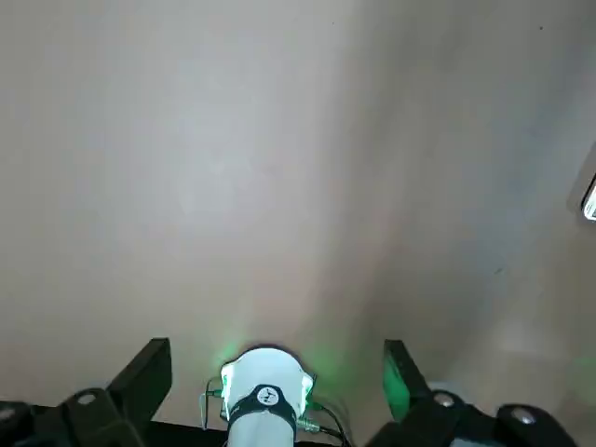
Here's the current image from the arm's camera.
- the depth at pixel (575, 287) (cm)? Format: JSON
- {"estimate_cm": 67.9}
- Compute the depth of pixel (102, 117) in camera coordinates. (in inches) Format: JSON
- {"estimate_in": 22.1}
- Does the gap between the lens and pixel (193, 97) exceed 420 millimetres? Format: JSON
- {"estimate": true}
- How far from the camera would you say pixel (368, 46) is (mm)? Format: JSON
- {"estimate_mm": 525}
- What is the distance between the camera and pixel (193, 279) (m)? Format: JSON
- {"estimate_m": 0.668}
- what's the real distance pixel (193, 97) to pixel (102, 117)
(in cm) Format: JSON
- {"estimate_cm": 14.8}
